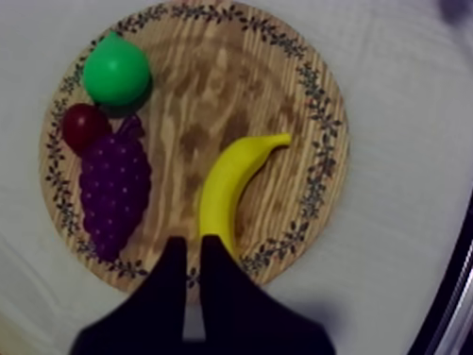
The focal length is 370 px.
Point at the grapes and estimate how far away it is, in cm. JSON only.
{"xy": [114, 189], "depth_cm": 32.9}
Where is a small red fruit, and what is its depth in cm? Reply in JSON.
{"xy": [84, 126], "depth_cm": 36.2}
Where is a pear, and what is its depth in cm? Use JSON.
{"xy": [117, 75], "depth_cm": 35.5}
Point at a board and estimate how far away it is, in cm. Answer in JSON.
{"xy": [315, 124], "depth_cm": 33.6}
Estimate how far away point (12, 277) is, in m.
0.401
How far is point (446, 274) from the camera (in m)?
0.284
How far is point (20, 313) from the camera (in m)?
0.390
